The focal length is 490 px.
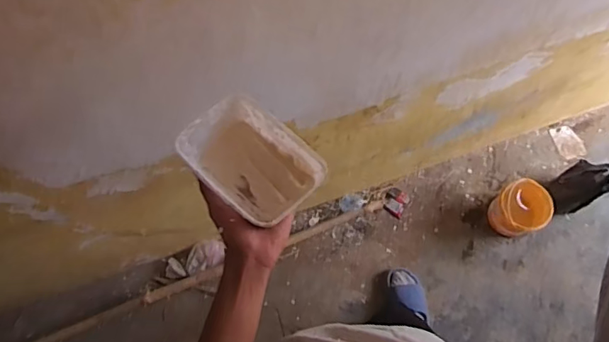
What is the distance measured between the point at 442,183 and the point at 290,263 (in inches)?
23.23

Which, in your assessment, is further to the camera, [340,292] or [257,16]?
[340,292]

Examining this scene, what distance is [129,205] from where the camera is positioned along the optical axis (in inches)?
47.01

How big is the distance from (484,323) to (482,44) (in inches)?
38.21

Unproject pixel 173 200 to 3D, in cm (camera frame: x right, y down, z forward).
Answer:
(-34.4, 7.8, 129.4)

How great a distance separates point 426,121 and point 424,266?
1.913 ft

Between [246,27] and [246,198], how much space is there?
236 mm

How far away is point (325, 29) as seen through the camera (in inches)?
29.03

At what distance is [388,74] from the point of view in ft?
3.087

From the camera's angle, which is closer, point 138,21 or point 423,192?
point 138,21

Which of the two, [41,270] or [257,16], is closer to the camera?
[257,16]

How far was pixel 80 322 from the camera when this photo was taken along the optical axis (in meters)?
1.556

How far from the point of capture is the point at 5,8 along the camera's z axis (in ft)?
1.639

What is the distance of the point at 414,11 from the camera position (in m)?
0.773

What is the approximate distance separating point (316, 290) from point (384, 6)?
1086mm

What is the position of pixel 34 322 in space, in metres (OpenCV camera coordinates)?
(-0.821, 0.461, 1.501)

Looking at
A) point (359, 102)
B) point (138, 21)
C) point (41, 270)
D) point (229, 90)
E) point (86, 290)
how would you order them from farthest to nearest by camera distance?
point (86, 290)
point (41, 270)
point (359, 102)
point (229, 90)
point (138, 21)

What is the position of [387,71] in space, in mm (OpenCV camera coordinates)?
(157, -187, 927)

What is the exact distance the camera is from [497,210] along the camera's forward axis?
64.14 inches

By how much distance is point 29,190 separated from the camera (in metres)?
0.877

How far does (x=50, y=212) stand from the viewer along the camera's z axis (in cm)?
98.7

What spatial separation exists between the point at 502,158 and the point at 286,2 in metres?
1.335

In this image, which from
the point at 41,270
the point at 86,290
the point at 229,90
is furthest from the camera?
the point at 86,290
